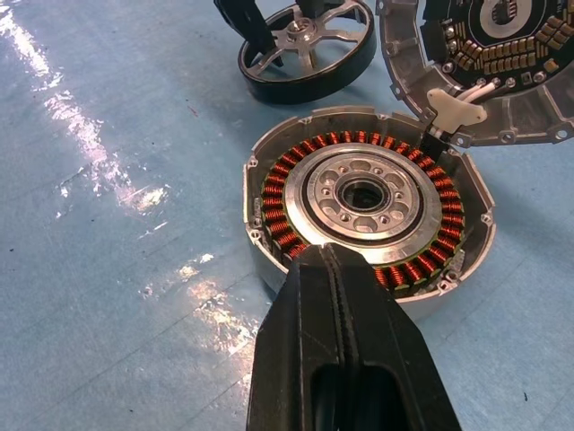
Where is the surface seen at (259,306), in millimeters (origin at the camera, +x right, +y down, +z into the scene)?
(-9, 37, 146)

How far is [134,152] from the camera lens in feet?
0.653

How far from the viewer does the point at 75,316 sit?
0.145m

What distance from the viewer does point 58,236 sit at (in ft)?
0.551

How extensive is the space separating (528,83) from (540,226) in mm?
73

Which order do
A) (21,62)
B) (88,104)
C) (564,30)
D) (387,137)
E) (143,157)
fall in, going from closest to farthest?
(564,30), (387,137), (143,157), (88,104), (21,62)

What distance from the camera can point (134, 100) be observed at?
8.90 inches

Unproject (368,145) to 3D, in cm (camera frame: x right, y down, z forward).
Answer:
(3.8, -3.1, 15.6)

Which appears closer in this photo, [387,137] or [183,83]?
[387,137]

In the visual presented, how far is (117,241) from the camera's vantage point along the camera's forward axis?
16.5 cm

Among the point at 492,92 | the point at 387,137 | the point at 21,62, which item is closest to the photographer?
the point at 492,92

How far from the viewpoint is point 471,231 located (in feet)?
0.442

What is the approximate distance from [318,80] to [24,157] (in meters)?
0.173

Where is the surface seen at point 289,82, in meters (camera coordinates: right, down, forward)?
(0.005, -0.076, 0.202)

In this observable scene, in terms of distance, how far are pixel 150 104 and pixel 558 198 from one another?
233 millimetres

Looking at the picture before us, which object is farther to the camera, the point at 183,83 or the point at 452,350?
the point at 183,83

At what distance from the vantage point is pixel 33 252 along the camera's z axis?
163 mm

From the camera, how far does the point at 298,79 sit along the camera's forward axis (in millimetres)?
201

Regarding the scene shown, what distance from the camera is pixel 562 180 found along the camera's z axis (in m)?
0.177

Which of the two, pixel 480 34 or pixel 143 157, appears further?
pixel 143 157

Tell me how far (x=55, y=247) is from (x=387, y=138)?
162 mm

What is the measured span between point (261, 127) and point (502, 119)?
12.3 centimetres

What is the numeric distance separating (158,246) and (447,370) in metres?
0.130
